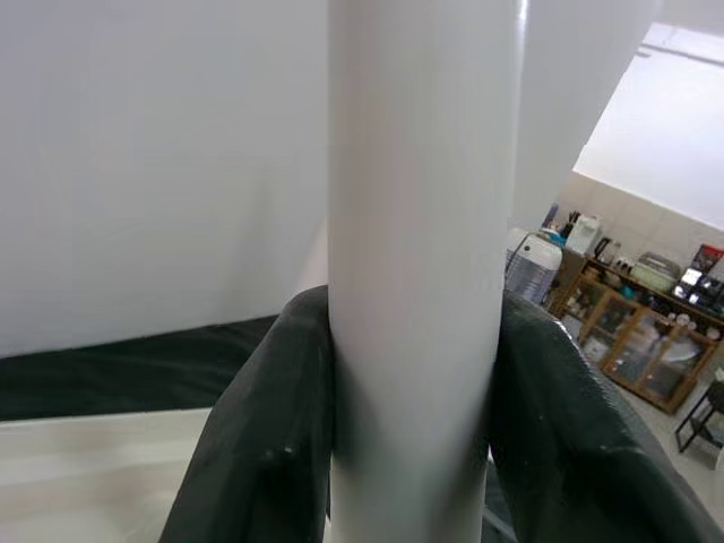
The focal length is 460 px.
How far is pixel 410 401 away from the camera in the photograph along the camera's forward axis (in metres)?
0.068

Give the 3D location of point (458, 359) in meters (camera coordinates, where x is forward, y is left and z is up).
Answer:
(0.068, -0.014, -0.014)

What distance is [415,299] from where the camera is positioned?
0.066 meters

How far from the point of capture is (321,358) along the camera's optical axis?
0.070m

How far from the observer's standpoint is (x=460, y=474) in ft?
0.240

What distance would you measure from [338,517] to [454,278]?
0.047 meters

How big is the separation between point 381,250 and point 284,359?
0.068ft

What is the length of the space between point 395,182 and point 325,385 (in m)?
0.031

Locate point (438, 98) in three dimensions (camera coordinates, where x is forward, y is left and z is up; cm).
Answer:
(6.2, -1.0, 2.3)

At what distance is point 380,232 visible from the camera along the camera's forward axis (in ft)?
0.216

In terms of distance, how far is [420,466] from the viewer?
0.071 metres

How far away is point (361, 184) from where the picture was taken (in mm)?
67

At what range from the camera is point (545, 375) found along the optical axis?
6.4cm

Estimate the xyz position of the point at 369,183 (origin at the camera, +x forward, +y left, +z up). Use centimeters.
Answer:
(6.6, -0.1, 1.2)

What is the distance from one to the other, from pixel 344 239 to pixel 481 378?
0.030 meters

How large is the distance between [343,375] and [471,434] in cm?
2.2

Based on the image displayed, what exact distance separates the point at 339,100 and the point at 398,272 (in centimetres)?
2.7

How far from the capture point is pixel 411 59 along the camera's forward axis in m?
0.062
